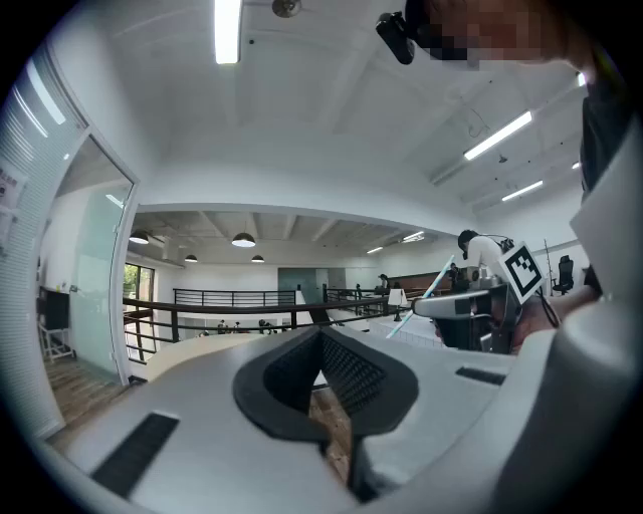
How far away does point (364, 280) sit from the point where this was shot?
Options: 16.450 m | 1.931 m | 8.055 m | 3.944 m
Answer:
8.055 m
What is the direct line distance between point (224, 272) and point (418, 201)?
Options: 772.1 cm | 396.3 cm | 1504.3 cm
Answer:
772.1 cm
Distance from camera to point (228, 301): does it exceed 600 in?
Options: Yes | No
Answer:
No
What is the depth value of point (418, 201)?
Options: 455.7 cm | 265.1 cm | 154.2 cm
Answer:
265.1 cm
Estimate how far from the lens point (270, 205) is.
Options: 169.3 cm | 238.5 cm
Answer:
169.3 cm
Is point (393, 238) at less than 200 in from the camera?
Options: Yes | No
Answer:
No
